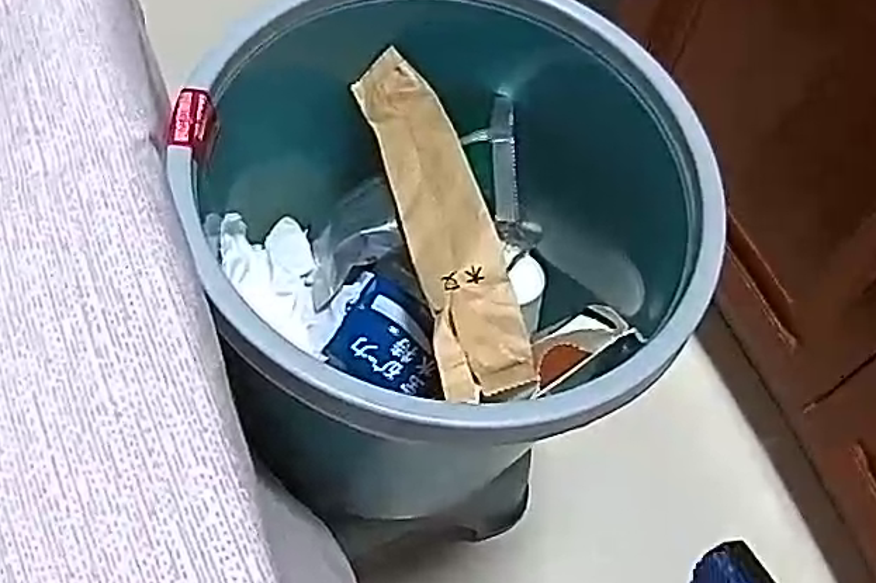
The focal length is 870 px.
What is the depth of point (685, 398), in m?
0.754
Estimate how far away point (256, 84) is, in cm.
38.8
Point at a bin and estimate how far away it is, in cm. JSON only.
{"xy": [686, 170], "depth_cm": 35.6}
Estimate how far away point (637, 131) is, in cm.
38.7
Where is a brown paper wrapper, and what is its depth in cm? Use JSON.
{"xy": [439, 212], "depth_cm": 37.8}
